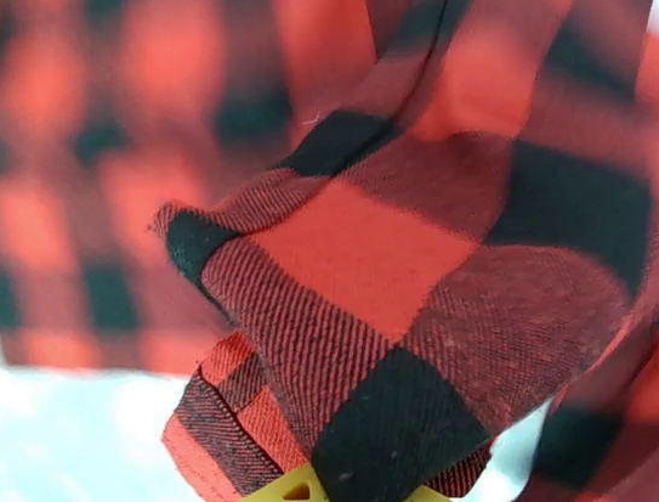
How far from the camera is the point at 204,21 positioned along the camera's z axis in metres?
0.21

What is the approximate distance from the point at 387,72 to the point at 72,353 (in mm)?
200

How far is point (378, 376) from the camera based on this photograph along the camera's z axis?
8.1 cm

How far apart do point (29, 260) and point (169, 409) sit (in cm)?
10.7

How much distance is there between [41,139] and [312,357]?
218 mm

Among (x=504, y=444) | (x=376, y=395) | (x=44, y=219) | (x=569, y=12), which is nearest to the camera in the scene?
(x=376, y=395)

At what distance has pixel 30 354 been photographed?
237 millimetres

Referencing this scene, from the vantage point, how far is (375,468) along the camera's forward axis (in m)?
0.07

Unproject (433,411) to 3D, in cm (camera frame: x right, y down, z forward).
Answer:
(1.6, 2.5, 7.6)

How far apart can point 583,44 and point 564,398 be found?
0.478 feet

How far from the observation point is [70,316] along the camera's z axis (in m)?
0.23

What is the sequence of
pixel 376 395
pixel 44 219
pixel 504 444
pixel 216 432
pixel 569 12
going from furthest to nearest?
1. pixel 44 219
2. pixel 504 444
3. pixel 569 12
4. pixel 216 432
5. pixel 376 395

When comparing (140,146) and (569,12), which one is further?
(140,146)

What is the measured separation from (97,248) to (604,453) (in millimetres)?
243

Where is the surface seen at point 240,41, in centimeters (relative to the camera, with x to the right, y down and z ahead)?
(-3.9, -9.0, 20.6)

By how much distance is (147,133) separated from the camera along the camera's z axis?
0.21 meters

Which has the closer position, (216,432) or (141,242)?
(216,432)

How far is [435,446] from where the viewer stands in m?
0.07

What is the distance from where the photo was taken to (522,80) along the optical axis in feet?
0.58

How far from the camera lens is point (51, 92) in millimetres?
227

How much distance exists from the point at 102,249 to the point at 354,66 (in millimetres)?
141

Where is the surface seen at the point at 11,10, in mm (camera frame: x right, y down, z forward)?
(-193, -141, 232)

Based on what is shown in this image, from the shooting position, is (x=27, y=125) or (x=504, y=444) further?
(x=27, y=125)
